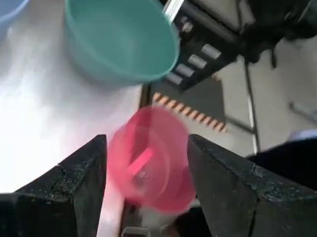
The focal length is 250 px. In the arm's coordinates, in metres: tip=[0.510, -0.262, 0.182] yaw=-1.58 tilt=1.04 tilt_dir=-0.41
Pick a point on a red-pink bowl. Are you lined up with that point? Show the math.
Red-pink bowl: pixel (150, 165)
Going straight down, the gripper lands at: (35, 207)
Error right in the picture ≈ 0.132 m
Error up in the picture ≈ 0.061 m
Picture right, in the arm's axes = (cos(yaw), sin(yaw)) = (cos(-1.58), sin(-1.58)) = (-0.009, -1.000)
Picture up, in the arm's axes = (-sin(yaw), cos(yaw)) = (1.000, -0.009)
Move = error right * picture right + error up * picture up = 0.132 * (-0.009, -1.000) + 0.061 * (1.000, -0.009) = (0.060, -0.133) m
New position = tip + move = (0.510, -0.262) + (0.060, -0.133) = (0.570, -0.395) m
Length of the move = sqrt(0.060^2 + (-0.133)^2) = 0.146 m
Lined up (within 0.02 m)? 0.146 >= 0.02, so no
